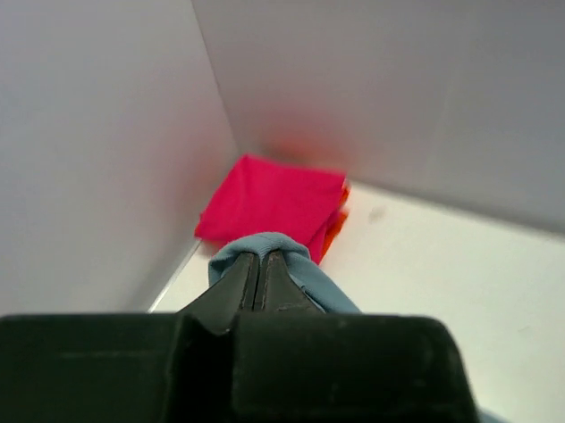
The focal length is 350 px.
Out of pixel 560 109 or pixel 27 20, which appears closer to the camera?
pixel 27 20

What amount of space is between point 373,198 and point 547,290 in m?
0.287

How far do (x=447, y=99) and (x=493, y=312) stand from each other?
29.8 cm

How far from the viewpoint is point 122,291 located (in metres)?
0.541

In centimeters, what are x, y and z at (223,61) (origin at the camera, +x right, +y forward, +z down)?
(-9.6, 57.4, -24.7)

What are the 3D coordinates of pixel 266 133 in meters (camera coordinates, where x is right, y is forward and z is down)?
(-0.030, 0.664, -0.147)

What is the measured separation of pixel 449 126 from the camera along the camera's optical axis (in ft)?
1.611

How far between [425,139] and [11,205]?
0.534 meters

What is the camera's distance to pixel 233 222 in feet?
1.805

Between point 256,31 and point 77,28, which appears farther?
point 256,31

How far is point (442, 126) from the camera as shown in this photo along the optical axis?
0.495m

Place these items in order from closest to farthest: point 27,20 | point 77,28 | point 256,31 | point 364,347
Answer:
point 364,347 < point 27,20 < point 77,28 < point 256,31

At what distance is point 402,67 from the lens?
457 millimetres

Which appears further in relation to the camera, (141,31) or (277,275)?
(141,31)

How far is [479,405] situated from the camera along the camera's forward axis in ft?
1.373

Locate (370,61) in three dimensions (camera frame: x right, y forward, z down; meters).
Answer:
(0.117, 0.469, -0.200)

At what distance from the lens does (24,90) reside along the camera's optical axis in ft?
1.137

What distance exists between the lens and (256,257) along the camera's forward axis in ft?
0.419

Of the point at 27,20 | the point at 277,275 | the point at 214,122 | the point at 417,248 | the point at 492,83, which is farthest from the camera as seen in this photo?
the point at 214,122

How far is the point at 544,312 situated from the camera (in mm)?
474

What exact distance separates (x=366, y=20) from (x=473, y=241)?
1.201 feet

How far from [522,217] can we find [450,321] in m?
0.215

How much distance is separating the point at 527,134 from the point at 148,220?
54.8 centimetres
